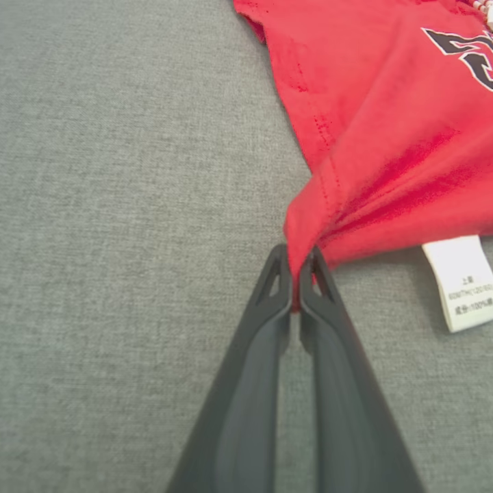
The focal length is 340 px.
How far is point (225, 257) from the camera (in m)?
0.12
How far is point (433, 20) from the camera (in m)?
0.28
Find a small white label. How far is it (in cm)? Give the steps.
Pixel: (457, 257)
Edges: (451, 239), (479, 324)
Apparent size = √((479 - 451)² + (324 - 239)²) = 89 px
Actual size ≈ 3.5 cm
Distance = focal length · actual size / apparent size = 340 · 3.5 / 89 = 13.4 cm
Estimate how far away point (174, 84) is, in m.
0.17
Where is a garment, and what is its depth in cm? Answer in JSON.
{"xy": [474, 134], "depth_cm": 17.8}
